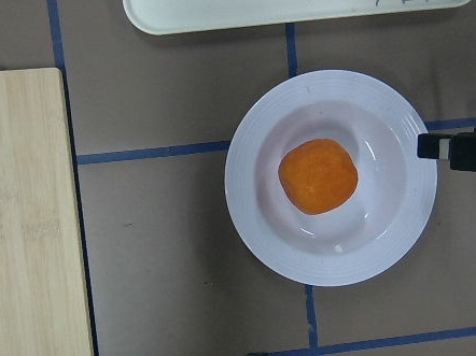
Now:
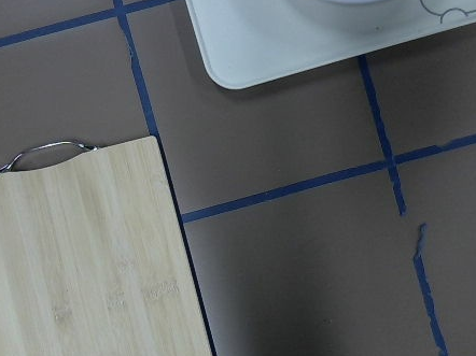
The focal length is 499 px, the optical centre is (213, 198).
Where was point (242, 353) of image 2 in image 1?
[118, 302]
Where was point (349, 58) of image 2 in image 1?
[277, 24]
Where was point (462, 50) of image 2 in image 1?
[391, 37]
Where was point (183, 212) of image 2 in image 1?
[79, 153]
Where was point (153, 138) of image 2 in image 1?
[56, 70]
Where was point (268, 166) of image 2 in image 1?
[174, 121]
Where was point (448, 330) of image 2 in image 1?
[320, 310]
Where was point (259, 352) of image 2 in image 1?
[134, 304]
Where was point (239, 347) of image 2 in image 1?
[115, 297]
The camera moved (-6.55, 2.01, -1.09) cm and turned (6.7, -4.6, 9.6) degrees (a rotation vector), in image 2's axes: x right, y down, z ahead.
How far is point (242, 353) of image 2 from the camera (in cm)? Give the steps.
Match in image 1: (118, 302)
Lens distortion: small
Corrected for the turn = (118, 302) rotated by (-6.7, 4.6, -9.6) degrees = (180, 375)
Parallax in x = 180 - 242 = -62 px
Pixels from centre = 180 - 213 = -33 px
Depth = (focal length * move right - pixels from centre * move ahead) / parallax = (499 * (-6.55) - (-33) * (-1.09)) / (-62) = (-3268.45 - 35.97) / (-62) = -3304.42 / (-62) = 53.3 cm
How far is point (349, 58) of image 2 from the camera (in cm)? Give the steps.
Match in image 1: (277, 24)
Lens distortion: small
Corrected for the turn = (277, 24) rotated by (-6.7, 4.6, -9.6) degrees = (291, 74)
Parallax in x = 291 - 349 = -58 px
Pixels from centre = 291 - 213 = 78 px
Depth = (focal length * move right - pixels from centre * move ahead) / parallax = (499 * (-6.55) - 78 * (-1.09)) / (-58) = (-3268.45 - (-85.02)) / (-58) = -3183.43 / (-58) = 54.9 cm
